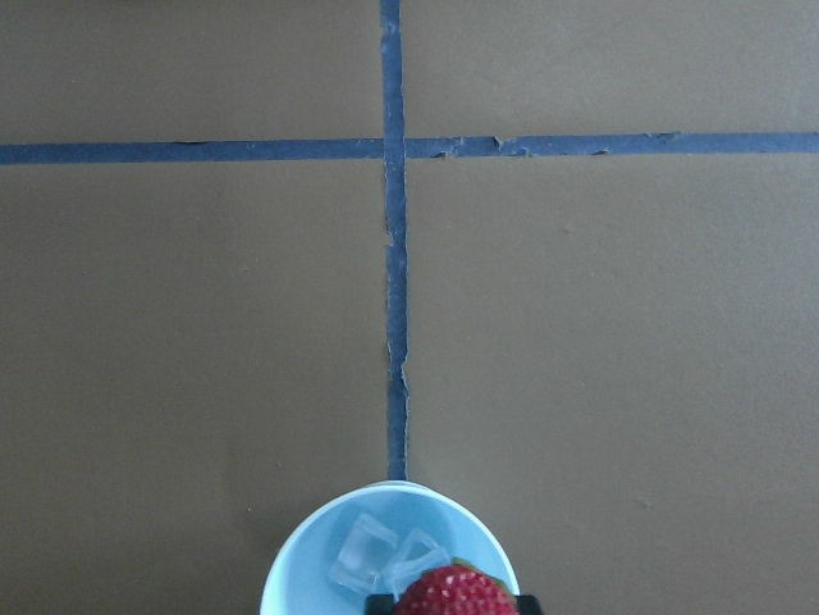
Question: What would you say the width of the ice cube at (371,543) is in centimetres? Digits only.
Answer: 1.9

